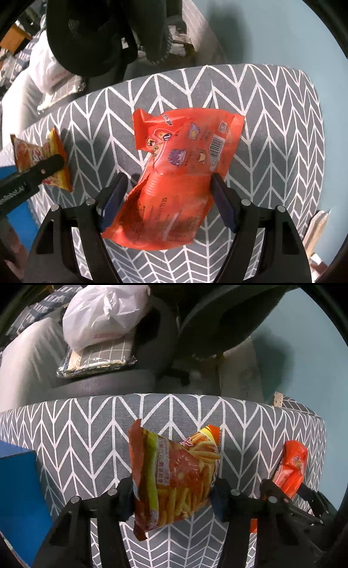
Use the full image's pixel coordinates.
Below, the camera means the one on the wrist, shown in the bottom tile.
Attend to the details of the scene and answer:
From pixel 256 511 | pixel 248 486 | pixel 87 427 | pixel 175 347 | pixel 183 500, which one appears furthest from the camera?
pixel 175 347

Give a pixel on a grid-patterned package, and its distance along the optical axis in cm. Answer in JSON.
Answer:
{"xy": [98, 357], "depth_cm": 27.5}

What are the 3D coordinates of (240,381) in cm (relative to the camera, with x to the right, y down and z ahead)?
(35.1, -25.9, 59.6)

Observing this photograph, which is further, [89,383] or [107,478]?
[89,383]

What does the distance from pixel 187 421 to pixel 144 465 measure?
66 mm

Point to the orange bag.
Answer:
[293, 466]

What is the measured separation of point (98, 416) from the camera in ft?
0.381

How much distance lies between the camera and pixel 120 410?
0.388 feet

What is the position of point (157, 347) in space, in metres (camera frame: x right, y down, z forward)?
(-0.046, -0.245, 0.331)

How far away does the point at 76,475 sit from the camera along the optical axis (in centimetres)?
11.5

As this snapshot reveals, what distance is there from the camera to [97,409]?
0.116 metres

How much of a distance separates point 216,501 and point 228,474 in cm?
6.6

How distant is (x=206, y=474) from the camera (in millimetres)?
88

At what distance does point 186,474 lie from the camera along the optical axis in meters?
0.082

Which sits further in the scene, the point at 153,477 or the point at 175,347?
the point at 175,347

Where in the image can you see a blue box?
(17, 491)

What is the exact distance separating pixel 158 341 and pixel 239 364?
47.3cm

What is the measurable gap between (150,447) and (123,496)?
3.7 centimetres

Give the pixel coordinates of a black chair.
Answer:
(217,317)

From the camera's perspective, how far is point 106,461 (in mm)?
119

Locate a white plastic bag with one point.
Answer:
[104,313]

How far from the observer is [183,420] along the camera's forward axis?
0.412 feet
